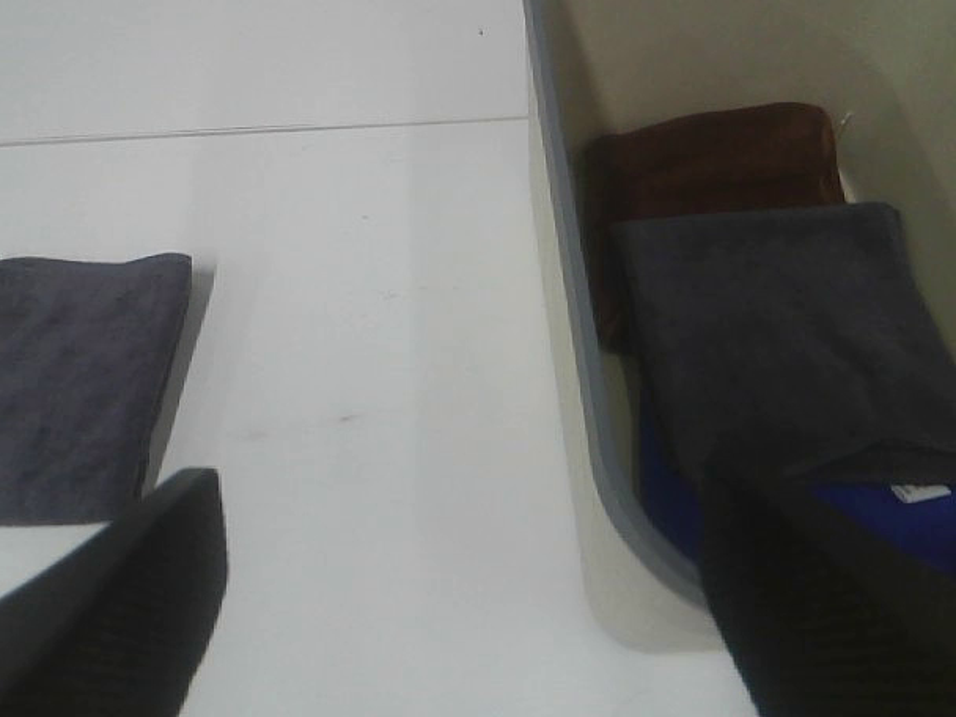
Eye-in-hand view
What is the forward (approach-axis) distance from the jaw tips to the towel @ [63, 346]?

343mm in the pointing direction.

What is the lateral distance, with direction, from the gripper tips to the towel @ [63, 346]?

228mm to the left or so.

